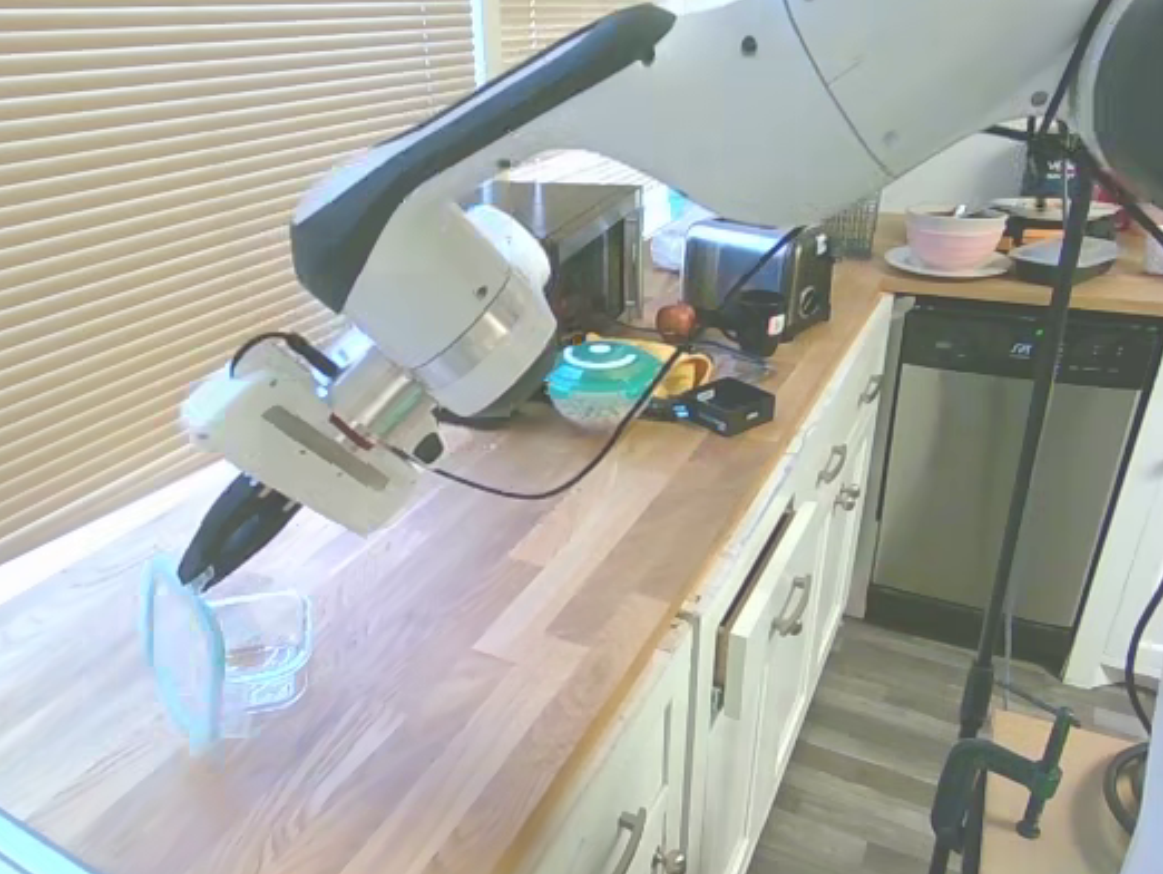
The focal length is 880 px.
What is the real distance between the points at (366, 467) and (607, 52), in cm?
36.9
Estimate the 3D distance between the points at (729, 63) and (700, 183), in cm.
5.4
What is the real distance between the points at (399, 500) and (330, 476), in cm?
7.5
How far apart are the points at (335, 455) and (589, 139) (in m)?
0.32
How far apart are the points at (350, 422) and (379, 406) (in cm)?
2.8
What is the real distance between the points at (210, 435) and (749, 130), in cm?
38.1
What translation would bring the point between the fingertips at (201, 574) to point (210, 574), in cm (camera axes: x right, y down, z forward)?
1.0, -0.1, -1.0
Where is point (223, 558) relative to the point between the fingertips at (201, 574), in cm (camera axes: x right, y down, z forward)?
2.1, -1.3, -1.1
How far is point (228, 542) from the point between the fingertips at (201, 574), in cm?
4.0
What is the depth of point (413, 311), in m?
0.52
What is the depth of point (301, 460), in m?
0.64
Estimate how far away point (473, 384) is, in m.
0.55
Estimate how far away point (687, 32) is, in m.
0.41
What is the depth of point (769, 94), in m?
0.39
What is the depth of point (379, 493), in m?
0.70
